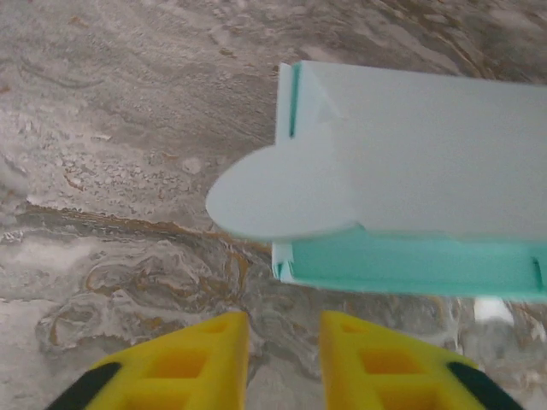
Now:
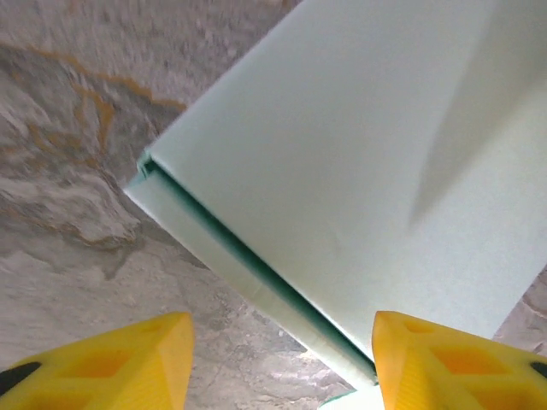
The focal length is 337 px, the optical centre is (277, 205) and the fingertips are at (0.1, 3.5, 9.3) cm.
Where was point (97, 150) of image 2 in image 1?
[238, 290]
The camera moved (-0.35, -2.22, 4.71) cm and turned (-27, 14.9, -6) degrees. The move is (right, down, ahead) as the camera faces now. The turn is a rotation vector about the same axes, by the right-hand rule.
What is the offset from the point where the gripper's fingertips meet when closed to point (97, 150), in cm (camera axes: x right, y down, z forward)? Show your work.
Match in image 1: (238, 290)
Lens distortion: small
Without the rotation = (238, 290) rotated by (27, -14.9, 6) degrees = (142, 118)
Disparity in x = 142 - 97 = 45 px
Pixels from centre = 142 - 277 = -135 px
Depth = (focal length * move right - pixels from centre * move ahead) / disparity = (337 * (-0.35) - (-135) * 4.71) / 45 = (-117.95 - (-635.85)) / 45 = 517.9 / 45 = 11.5 cm
Right of the camera = (x - centre x) * depth / focal length = (97 - 277) * 11.5 / 337 = -6.1 cm
Down from the camera = (y - centre y) * depth / focal length = (150 - 205) * 11.5 / 337 = -1.9 cm
Offset = (right, down, depth) - fingertips = (-6.1, -1.9, 11.5) - (0.1, 3.5, 9.3) = (-6.2, -5.4, 2.2) cm
Between the fingers? no
